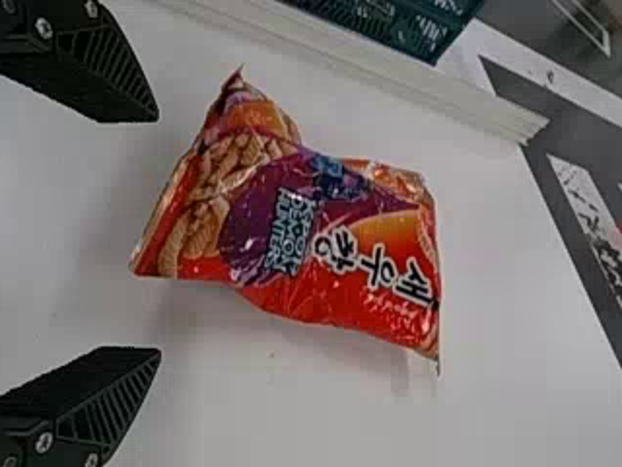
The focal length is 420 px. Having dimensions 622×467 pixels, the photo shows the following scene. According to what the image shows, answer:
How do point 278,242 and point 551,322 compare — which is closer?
point 278,242

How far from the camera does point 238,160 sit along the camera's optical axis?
251 millimetres

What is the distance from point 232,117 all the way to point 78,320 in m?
0.15

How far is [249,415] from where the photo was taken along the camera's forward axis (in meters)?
0.24

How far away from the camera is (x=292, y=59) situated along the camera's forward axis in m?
0.45

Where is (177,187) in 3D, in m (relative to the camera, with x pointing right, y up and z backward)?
(-0.076, 0.026, -0.242)

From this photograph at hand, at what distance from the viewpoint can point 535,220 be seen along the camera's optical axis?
510mm

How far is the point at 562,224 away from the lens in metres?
2.15

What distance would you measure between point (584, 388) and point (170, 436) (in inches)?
14.60

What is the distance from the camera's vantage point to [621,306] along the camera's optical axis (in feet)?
6.56

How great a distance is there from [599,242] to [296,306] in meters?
2.52

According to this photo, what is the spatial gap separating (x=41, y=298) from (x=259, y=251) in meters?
0.12

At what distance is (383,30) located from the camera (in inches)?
20.81

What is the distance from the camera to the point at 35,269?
22.7cm

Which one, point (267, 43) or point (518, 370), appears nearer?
point (518, 370)

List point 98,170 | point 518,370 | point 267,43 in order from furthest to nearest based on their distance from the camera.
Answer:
point 267,43, point 518,370, point 98,170

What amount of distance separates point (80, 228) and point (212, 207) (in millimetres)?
84

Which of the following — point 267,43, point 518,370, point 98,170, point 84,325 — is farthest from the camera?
point 267,43

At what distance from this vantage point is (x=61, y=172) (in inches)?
10.31

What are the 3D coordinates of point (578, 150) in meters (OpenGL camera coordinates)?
(1.781, 0.552, -2.787)

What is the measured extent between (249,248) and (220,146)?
6.7 cm

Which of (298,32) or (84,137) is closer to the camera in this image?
(84,137)

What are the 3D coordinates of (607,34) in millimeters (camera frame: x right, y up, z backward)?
(3825, 2577, -5379)
